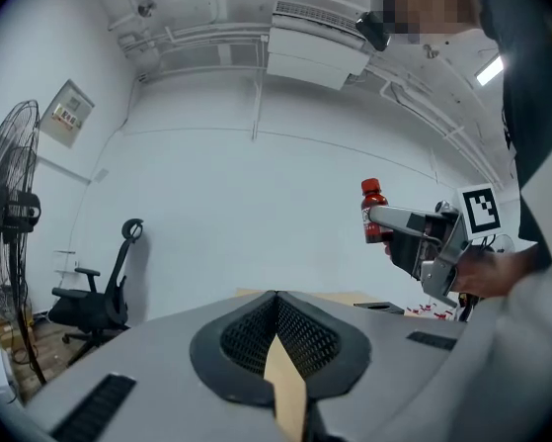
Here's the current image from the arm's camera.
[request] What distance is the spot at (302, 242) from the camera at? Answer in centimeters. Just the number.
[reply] 117.3
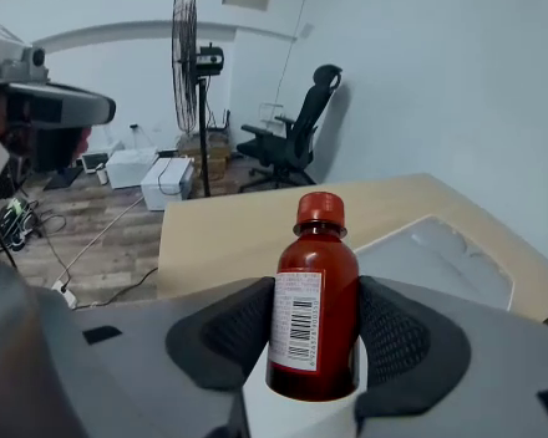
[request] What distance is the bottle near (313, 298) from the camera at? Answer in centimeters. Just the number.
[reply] 8.8
